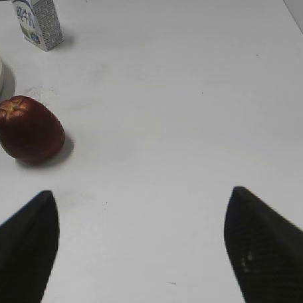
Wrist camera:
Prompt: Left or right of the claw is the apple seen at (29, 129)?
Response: Left

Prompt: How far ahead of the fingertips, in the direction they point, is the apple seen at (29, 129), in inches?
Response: 9.6 in

